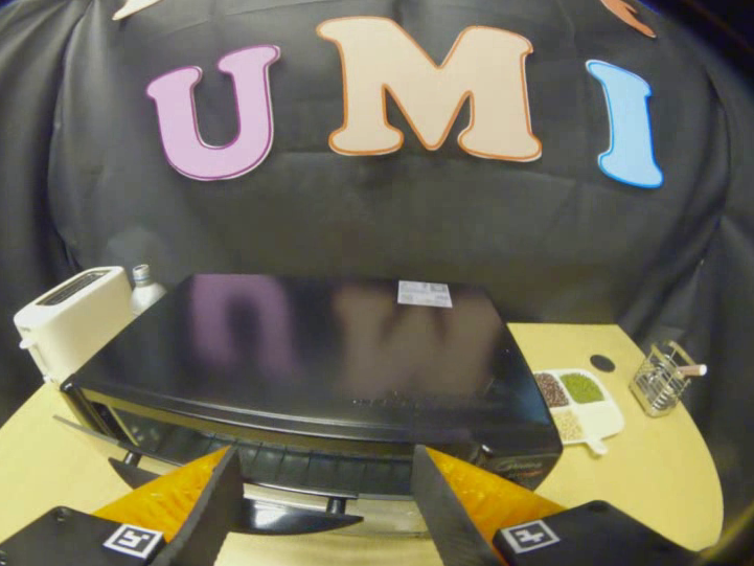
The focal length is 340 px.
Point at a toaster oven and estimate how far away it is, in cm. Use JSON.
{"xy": [325, 371], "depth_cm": 20.7}
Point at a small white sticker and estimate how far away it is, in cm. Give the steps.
Position in the image: (424, 293)
Edges: (398, 292), (451, 296)
Size in pixels = sqrt((451 - 398)^2 + (296 - 292)^2) = 53 px
Physical size: about 4.9 cm
Distance = focal length * physical size / size in pixels = 340 * 4.9 / 53 = 31.4 cm
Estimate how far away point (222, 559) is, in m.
0.23
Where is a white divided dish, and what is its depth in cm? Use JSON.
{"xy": [581, 406], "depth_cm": 37.1}
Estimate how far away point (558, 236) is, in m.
0.52
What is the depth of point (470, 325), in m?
0.25
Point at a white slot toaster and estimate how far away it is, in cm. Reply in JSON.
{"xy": [73, 317], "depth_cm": 40.5}
